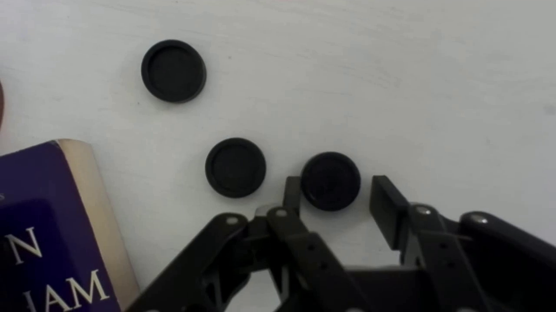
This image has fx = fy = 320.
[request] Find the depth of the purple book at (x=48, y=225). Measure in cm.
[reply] 14.0 cm
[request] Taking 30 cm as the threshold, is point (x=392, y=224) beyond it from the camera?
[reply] nope
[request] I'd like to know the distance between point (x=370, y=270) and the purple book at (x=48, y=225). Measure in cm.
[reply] 13.7 cm
